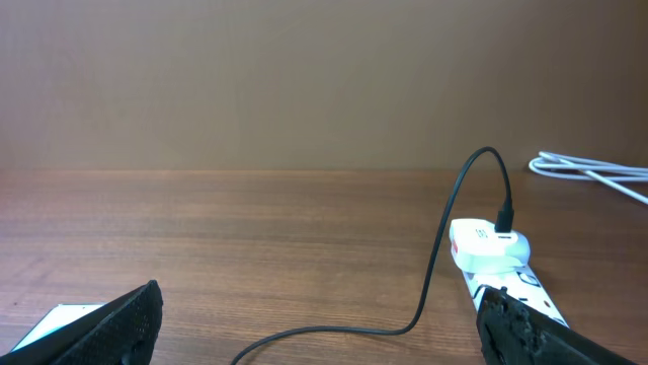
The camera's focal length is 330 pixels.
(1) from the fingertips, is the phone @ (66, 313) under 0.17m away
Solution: nope
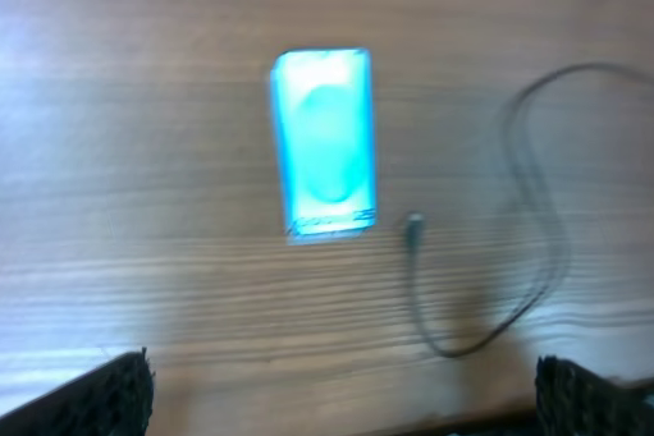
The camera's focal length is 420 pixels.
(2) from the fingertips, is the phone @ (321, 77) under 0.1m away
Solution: nope
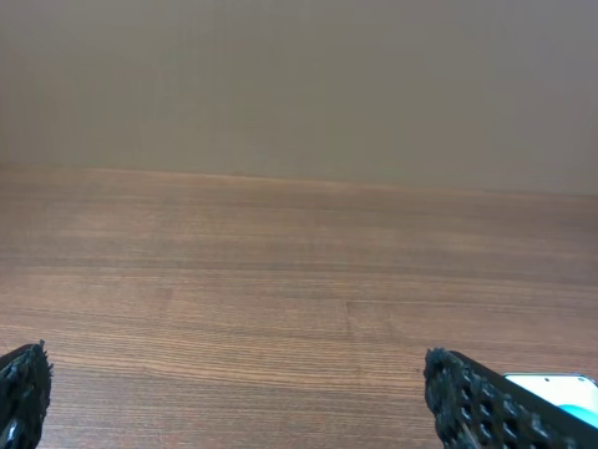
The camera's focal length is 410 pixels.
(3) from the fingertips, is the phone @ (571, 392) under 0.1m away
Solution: nope
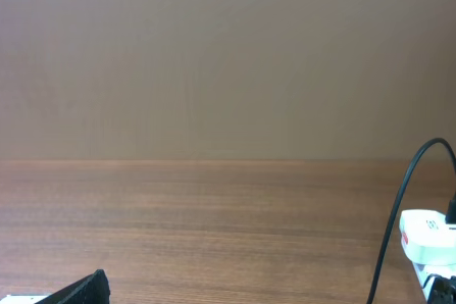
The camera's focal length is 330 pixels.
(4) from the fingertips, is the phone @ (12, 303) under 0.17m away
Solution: nope
